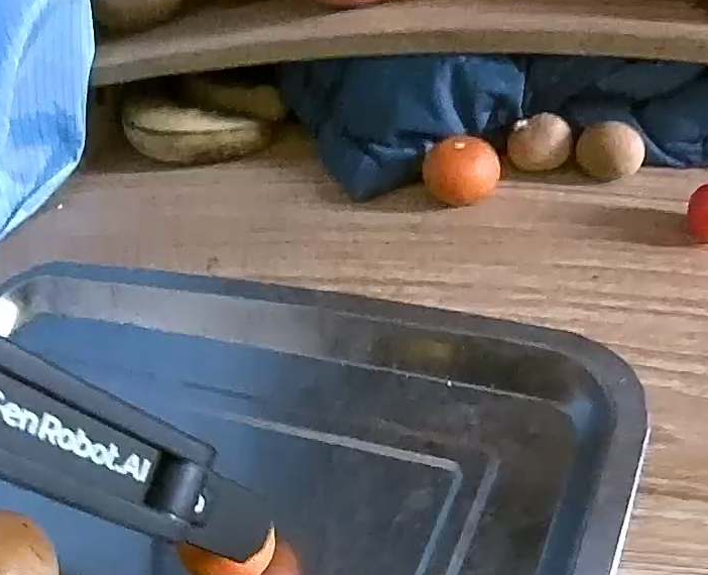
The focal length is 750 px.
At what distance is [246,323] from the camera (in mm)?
288

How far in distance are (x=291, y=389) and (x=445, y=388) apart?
55 mm

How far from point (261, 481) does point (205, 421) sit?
1.48 inches

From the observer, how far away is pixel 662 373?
0.237m

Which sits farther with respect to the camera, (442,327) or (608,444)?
(442,327)

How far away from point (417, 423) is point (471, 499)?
0.035 meters

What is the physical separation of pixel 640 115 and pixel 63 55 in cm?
30.3

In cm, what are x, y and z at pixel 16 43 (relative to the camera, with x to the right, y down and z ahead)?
(-18.2, -13.7, 36.3)

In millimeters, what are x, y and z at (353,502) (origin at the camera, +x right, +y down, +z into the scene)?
(-1, 66, 226)

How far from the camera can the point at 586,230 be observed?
0.985 ft

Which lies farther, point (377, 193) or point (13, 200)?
point (13, 200)

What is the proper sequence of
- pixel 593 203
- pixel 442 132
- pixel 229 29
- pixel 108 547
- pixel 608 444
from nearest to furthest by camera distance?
pixel 608 444 → pixel 108 547 → pixel 593 203 → pixel 442 132 → pixel 229 29

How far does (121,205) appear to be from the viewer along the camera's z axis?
15.87 inches

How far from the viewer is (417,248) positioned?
1.032 ft

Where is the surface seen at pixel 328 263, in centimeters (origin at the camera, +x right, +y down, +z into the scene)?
(-1.1, -1.0, 31.9)

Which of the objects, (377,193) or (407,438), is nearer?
(407,438)

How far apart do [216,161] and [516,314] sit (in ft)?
0.689

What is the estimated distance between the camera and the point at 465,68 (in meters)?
0.330

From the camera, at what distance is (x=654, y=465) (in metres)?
0.211

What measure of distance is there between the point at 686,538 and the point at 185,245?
25.8 centimetres

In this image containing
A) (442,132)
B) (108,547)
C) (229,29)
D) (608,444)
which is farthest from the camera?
(229,29)

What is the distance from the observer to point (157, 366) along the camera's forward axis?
0.292 m

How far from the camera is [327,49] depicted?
1.148 ft
